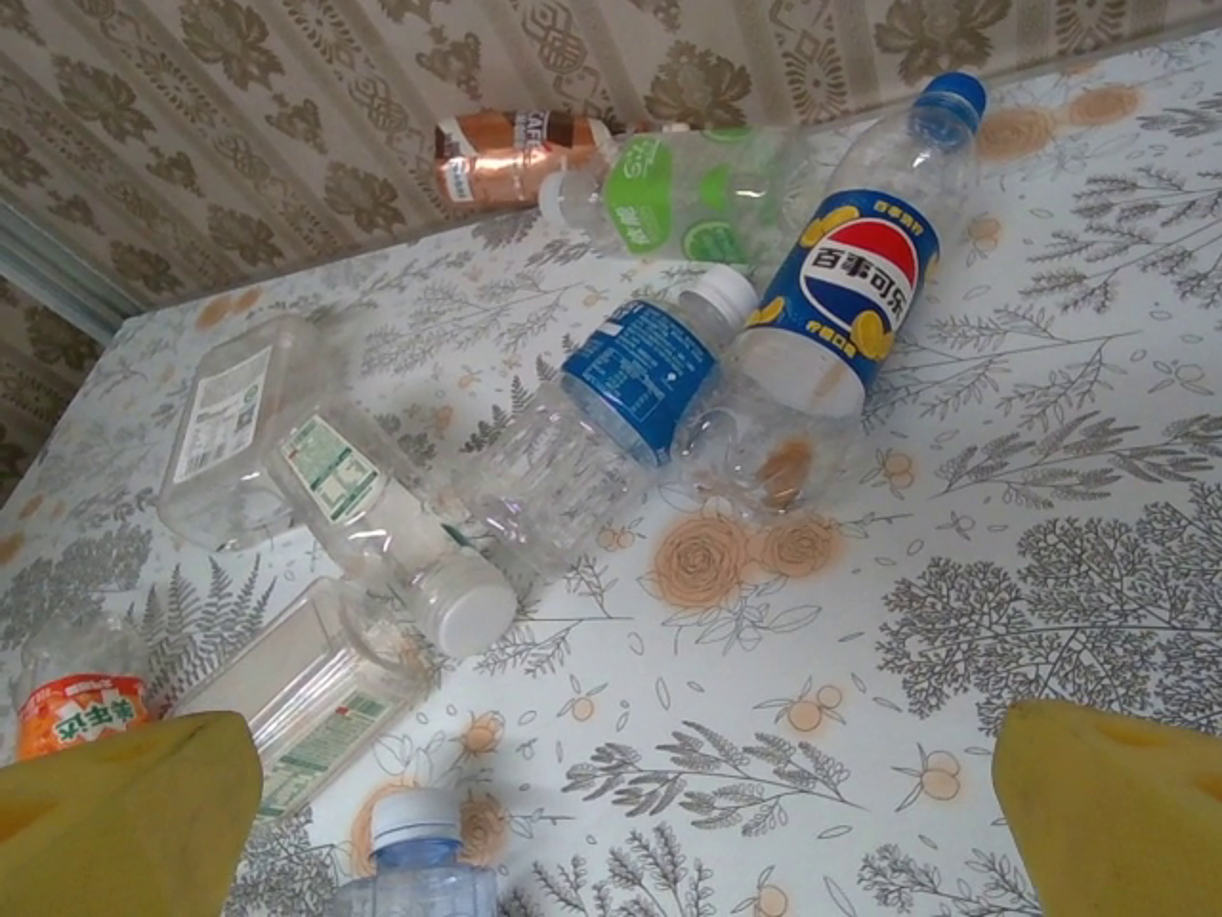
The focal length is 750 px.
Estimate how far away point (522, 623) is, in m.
0.337
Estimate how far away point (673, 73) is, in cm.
45.6
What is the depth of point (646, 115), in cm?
48.4
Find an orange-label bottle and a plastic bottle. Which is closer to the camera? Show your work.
Orange-label bottle: pixel (69, 711), depth: about 35.7 cm
Plastic bottle: pixel (766, 444), depth: about 26.7 cm
Comparison: 26.7 < 35.7
Closer to the camera: plastic bottle
